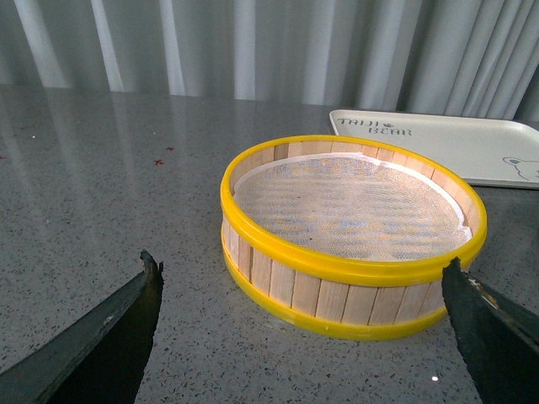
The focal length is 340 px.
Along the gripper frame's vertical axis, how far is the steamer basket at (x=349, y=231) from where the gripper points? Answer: down by 96 mm
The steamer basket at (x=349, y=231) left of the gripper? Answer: no
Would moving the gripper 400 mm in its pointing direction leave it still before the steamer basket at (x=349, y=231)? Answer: no
